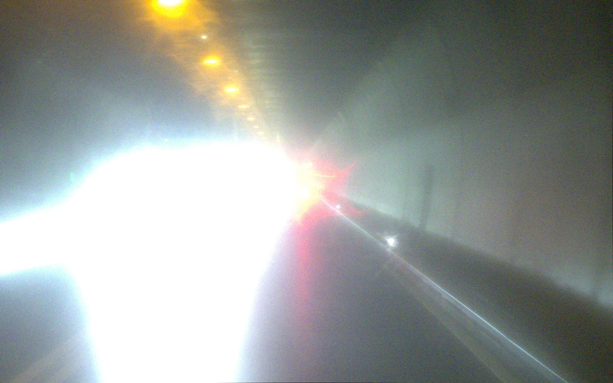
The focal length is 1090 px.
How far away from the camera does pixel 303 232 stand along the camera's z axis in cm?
2863

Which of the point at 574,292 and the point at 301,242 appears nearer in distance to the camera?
the point at 574,292

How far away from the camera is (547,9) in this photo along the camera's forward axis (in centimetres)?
1378

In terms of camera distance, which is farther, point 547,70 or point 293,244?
point 293,244

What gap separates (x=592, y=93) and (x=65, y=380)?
22.4 ft

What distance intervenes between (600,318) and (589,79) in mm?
3467

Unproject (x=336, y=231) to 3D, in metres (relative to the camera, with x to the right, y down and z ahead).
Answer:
(0.84, 1.14, 28.68)

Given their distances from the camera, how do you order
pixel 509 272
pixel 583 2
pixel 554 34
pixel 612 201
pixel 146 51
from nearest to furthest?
pixel 612 201 → pixel 583 2 → pixel 554 34 → pixel 509 272 → pixel 146 51

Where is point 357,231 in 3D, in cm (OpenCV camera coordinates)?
(140, 115, 2877)

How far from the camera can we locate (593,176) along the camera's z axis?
42.1 ft

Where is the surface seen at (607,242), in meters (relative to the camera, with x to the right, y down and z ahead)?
(3.18, 0.57, 11.46)

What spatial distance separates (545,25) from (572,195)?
96.7 inches

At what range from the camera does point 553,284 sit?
13.1 meters

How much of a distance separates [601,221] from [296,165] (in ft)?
57.3

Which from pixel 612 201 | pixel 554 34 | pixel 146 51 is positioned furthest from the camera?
pixel 146 51

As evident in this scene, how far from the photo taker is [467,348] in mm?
9803

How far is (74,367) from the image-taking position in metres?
8.56

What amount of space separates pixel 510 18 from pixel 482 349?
7.63 m

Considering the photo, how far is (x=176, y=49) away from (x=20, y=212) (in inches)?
247

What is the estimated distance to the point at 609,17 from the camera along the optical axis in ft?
37.3

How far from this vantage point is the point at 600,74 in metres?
12.0

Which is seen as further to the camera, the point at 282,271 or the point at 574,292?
the point at 282,271

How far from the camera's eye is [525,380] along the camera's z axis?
8.28 meters
